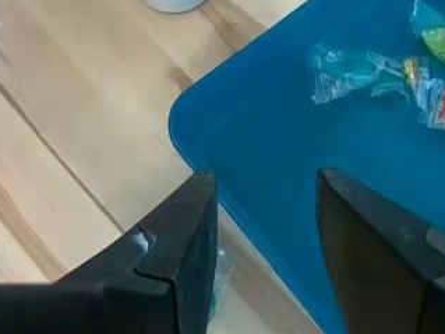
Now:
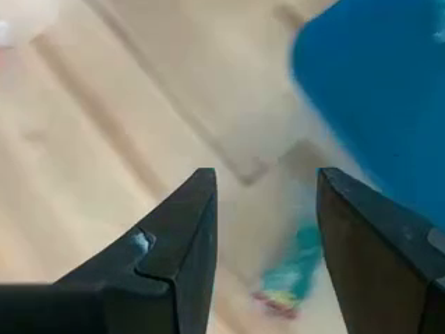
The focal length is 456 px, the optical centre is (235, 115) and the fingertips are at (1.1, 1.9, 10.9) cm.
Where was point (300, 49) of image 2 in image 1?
[182, 110]
